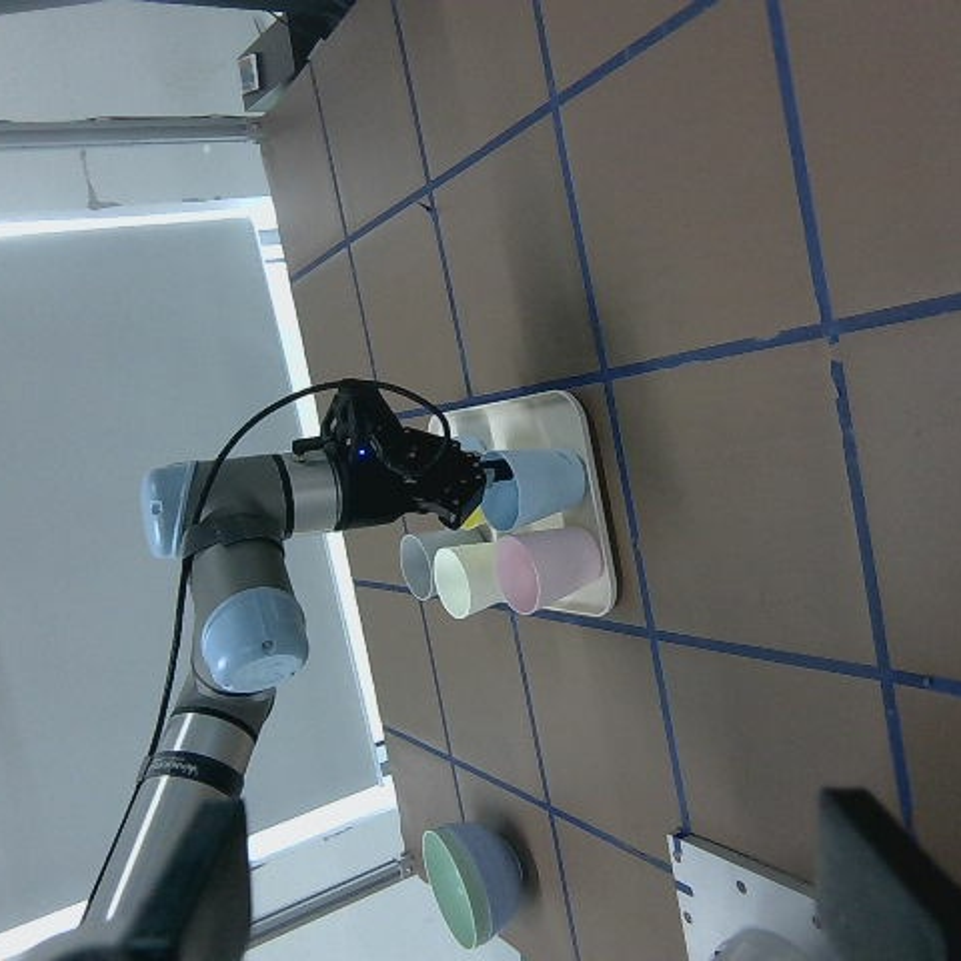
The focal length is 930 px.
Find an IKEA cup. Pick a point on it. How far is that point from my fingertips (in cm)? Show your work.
Where the fingertips would meet: at (527, 815), depth ≈ 16.0 cm
IKEA cup: at (545, 565), depth ≈ 84.1 cm
Ahead = object depth − fingertip depth = 84.1 − 16.0 = 68.1 cm
Right of the fingertips ≈ 6.7 cm
Down from the fingertips ≈ 1.9 cm
Straight-line distance = √(ahead² + right² + down²) = √(68.1² + 6.7² + 1.9²) = 68.5 cm
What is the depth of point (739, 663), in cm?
75.5
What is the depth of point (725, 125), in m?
0.651
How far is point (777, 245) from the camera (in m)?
0.634
